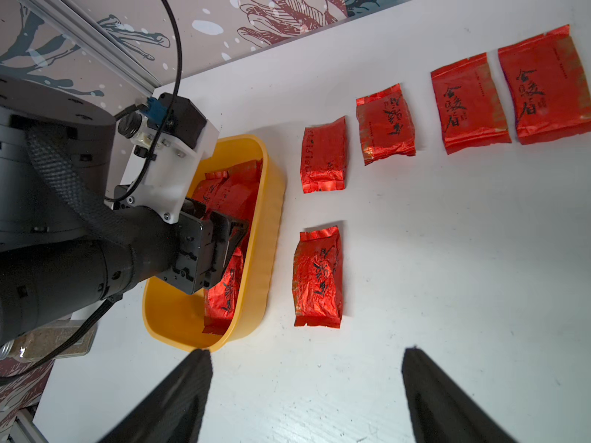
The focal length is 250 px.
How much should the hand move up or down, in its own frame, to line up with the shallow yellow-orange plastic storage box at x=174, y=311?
down 16.4 centimetres
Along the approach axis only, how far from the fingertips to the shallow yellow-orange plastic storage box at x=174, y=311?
roughly 18.2 centimetres
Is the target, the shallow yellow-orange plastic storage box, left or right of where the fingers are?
left
